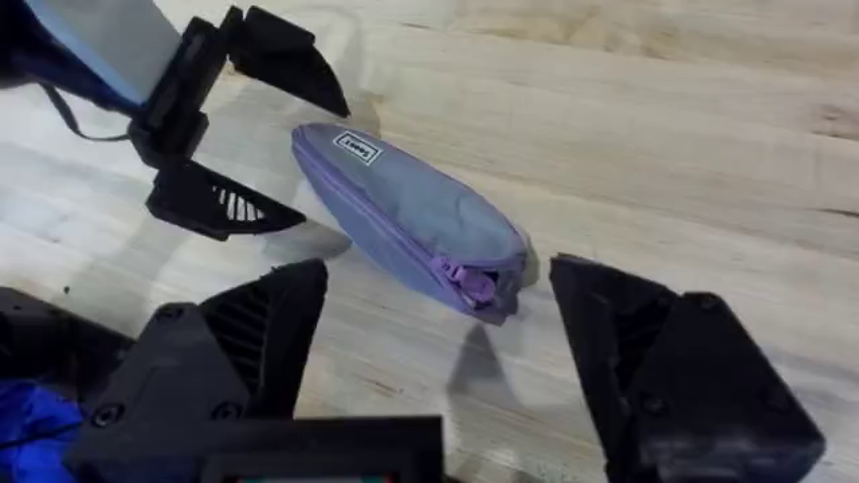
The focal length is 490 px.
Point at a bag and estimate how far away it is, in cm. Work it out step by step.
Pixel: (416, 219)
Edge pixels: (380, 264), (433, 169)
Apparent size = √((433 − 380)² + (264 − 169)²) = 109 px
Physical size ≈ 8.8 cm
Depth = focal length × physical size / apparent size = 490 × 8.8 / 109 = 39.6 cm
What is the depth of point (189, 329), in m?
0.136
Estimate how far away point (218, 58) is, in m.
0.357
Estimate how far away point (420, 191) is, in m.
0.385
